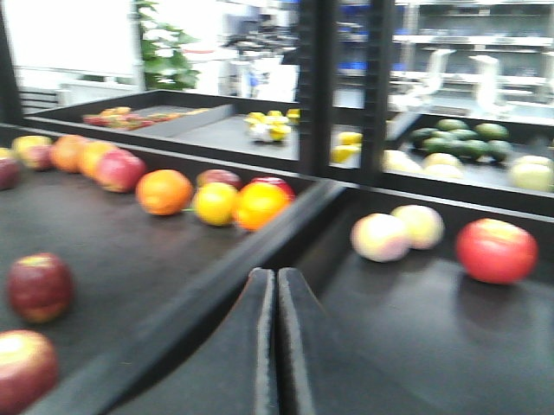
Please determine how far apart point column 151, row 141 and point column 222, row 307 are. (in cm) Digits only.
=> 78.4
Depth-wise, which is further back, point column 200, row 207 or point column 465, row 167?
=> point column 465, row 167
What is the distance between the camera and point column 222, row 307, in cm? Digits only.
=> 48.3
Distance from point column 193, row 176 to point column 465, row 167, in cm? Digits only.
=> 72.0
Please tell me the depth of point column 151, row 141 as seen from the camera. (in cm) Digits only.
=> 116.7
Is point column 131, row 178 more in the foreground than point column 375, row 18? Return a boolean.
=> False
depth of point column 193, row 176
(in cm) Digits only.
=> 100.5
